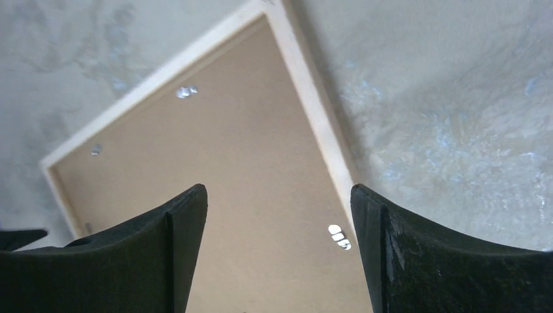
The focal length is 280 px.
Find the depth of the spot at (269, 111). about 24.4 centimeters
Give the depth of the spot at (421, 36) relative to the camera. about 18.2 centimeters
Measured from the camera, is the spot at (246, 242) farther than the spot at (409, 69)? yes
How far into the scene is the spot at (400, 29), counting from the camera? about 18.6 centimeters
